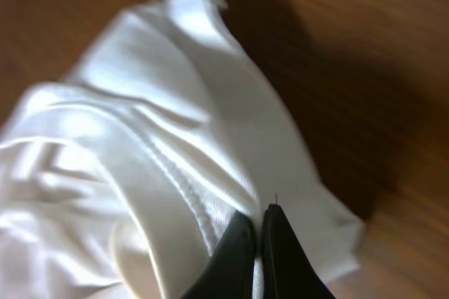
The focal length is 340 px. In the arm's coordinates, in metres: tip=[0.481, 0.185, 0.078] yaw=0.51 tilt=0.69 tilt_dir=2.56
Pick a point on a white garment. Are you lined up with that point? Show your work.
White garment: pixel (149, 146)
Where the gripper would land if lowered vertically: (311, 207)
Gap right in the image ≈ -0.050 m
Gap up in the image ≈ 0.026 m
Image right, in the arm's axes = (cos(yaw), sin(yaw)) = (cos(0.51), sin(0.51)) = (0.873, 0.488)
Image up, in the arm's axes = (-sin(yaw), cos(yaw)) = (-0.488, 0.873)
Move = gap right × image right + gap up × image up = -0.050 × (0.873, 0.488) + 0.026 × (-0.488, 0.873) = (-0.056, -0.002) m
Target = tip + move = (0.481, 0.185) + (-0.056, -0.002) = (0.425, 0.183) m
Distance to move = √((-0.056)² + (-0.002)²) = 0.056 m
Lined up (within 0.02 m)? 0.056 ≥ 0.02, so no
